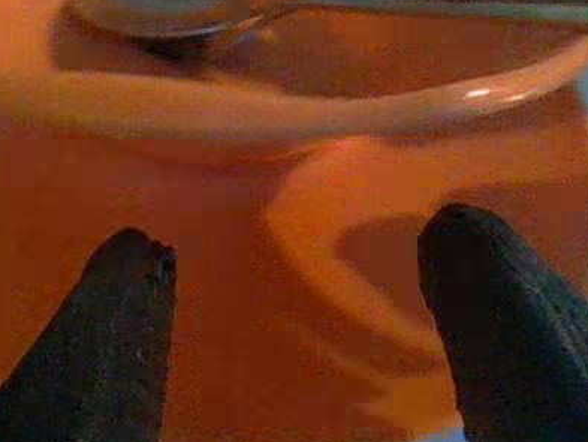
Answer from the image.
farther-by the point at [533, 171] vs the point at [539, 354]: 84 millimetres
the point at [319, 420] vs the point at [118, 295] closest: the point at [118, 295]
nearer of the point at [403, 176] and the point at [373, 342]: the point at [373, 342]
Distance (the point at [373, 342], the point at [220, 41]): 97 millimetres
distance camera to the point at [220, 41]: 169 millimetres
